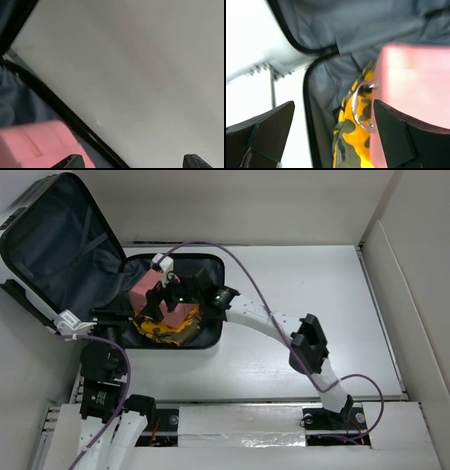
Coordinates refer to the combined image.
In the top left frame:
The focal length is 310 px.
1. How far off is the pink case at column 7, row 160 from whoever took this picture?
Around 31.8 cm.
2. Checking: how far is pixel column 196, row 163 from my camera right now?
Around 12.2 cm.
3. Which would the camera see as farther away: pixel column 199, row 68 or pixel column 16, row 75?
Pixel column 199, row 68.
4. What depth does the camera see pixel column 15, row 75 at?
Around 53.9 cm.
